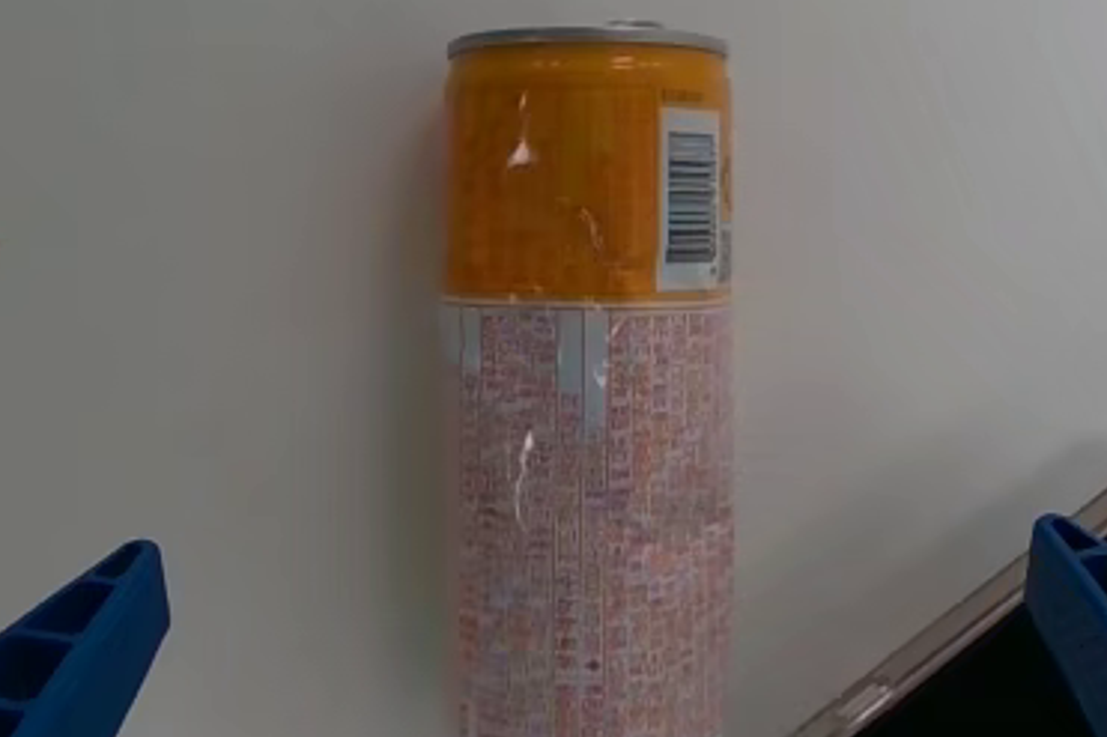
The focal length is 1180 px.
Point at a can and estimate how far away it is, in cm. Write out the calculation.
Pixel: (589, 216)
Edge pixels: (449, 420), (730, 418)
Size in pixels = √((730 - 449)² + (420 - 418)²) = 281 px
Real size ≈ 4.9 cm
Distance from the camera = focal length · real size / size in pixels = 1180 · 4.9 / 281 = 20.6 cm
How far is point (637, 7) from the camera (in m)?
0.251
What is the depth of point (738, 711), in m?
0.261
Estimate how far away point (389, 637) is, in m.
0.231
